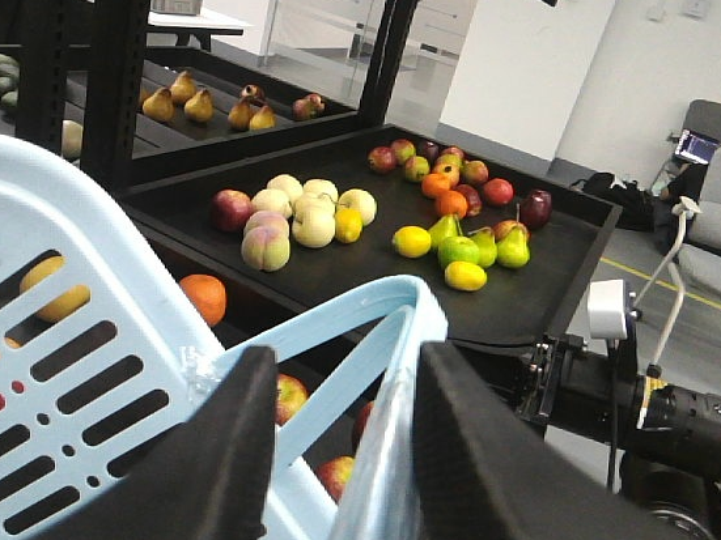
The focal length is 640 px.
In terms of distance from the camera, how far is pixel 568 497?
0.07m

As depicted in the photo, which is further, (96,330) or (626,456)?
(626,456)

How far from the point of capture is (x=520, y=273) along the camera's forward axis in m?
1.41

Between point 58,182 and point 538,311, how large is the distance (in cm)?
111.8

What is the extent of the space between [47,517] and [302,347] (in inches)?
5.94

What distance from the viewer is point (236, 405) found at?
95mm

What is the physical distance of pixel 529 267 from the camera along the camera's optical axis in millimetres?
1452

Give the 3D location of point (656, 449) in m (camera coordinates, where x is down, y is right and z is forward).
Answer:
(0.125, 0.206, 0.476)

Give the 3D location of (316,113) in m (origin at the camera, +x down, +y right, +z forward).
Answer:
(-0.501, -0.144, 2.056)

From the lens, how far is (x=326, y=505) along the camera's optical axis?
28.6 centimetres

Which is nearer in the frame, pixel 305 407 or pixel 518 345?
pixel 305 407

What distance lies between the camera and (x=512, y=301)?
1.27m

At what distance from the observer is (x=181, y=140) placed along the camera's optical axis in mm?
1598

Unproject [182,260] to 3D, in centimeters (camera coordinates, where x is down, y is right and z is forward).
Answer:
(-1.4, -26.1, 95.3)

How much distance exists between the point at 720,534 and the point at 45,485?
0.44 metres

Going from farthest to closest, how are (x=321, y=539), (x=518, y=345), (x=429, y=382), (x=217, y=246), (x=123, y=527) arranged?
(x=217, y=246)
(x=518, y=345)
(x=321, y=539)
(x=429, y=382)
(x=123, y=527)

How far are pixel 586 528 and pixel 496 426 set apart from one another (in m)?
0.02

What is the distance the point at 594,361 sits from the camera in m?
0.49

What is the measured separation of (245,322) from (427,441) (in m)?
0.84

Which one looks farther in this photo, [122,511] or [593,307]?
[593,307]

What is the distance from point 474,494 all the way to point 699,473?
469mm

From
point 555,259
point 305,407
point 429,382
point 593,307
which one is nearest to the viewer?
point 429,382

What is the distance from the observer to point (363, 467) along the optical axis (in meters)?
0.11
